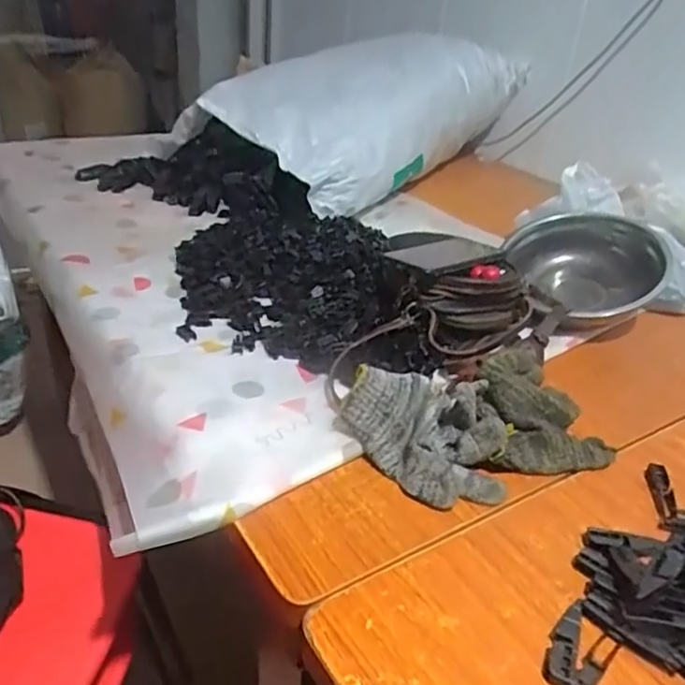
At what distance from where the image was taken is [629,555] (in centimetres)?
48.5

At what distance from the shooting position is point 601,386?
2.339 ft

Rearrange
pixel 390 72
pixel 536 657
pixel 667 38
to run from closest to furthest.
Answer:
pixel 536 657 < pixel 390 72 < pixel 667 38

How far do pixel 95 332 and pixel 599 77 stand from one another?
1077mm

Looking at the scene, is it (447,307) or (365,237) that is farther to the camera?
(365,237)

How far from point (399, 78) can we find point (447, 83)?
0.138 metres

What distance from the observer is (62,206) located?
0.963 m

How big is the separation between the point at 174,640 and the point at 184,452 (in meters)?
0.398

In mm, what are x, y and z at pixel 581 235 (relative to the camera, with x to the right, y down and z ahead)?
(322, -144, 861)

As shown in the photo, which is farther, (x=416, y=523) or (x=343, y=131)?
(x=343, y=131)

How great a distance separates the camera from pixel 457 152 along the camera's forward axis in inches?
54.18

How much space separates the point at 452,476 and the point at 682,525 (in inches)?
7.50

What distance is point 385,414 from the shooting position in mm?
579

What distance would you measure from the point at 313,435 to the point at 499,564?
192 mm

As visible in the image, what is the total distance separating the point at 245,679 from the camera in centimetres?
85.5

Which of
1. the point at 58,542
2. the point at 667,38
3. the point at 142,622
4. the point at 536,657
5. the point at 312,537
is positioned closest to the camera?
the point at 536,657

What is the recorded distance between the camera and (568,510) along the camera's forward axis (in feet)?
1.756

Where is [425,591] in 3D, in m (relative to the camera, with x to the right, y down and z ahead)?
(0.059, 0.178, 0.457)

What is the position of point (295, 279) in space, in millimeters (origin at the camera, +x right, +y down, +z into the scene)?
(-61, -82, 826)

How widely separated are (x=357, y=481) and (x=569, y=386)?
0.289 metres

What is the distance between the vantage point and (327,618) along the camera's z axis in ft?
1.418

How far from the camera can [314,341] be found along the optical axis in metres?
0.690

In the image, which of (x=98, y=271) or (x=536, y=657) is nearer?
(x=536, y=657)
